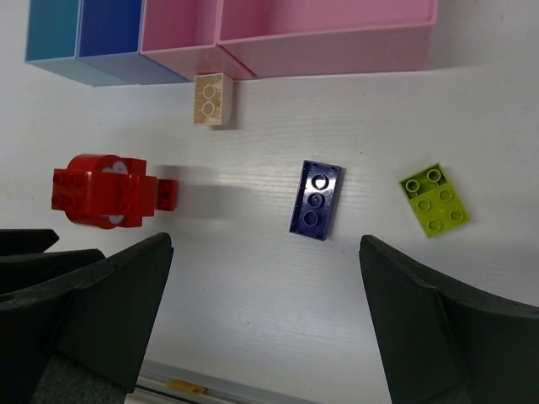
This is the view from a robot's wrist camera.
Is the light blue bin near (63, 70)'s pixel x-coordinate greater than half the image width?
No
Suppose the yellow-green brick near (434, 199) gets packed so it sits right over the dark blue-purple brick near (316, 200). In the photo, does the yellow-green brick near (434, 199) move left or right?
Left
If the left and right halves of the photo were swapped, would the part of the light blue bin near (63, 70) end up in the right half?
Yes
